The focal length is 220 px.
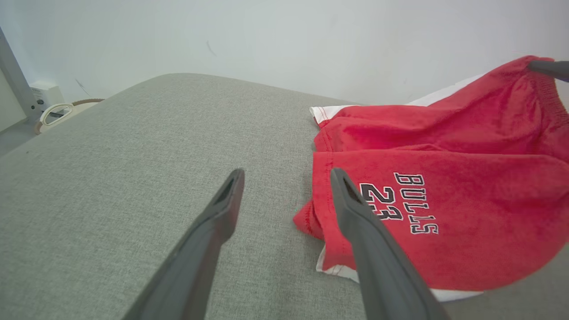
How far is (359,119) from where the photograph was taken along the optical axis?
0.791ft

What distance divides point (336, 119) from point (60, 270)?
0.262m

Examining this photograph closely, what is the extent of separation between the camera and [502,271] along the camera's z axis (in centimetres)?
14.3

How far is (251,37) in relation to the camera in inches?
21.17

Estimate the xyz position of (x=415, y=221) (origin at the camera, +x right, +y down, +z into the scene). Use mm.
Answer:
(105, 53, 167)

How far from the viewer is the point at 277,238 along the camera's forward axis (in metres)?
0.168

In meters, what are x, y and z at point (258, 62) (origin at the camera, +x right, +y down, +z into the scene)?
(-0.061, -0.238, 0.568)

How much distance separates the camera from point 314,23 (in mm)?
507

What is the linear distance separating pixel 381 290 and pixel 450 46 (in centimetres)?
64.8

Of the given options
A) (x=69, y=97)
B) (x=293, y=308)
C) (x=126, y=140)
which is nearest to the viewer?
(x=293, y=308)

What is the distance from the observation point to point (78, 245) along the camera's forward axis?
14.8cm

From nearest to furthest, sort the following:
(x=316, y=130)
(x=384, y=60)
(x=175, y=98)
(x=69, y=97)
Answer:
(x=316, y=130)
(x=175, y=98)
(x=384, y=60)
(x=69, y=97)

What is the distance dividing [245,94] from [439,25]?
48.1 centimetres

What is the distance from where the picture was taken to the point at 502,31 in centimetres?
46.4

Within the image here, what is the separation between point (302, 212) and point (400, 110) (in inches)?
6.65

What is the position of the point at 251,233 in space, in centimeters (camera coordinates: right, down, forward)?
(-2.3, 6.2, 16.8)

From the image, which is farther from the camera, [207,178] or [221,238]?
[207,178]

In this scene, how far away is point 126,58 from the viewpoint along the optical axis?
0.599 m

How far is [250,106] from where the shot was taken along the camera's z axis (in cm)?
32.1

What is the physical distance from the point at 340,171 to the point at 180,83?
1.220 feet

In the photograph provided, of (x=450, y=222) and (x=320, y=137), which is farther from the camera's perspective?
(x=320, y=137)

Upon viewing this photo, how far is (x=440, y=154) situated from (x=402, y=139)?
0.043 meters
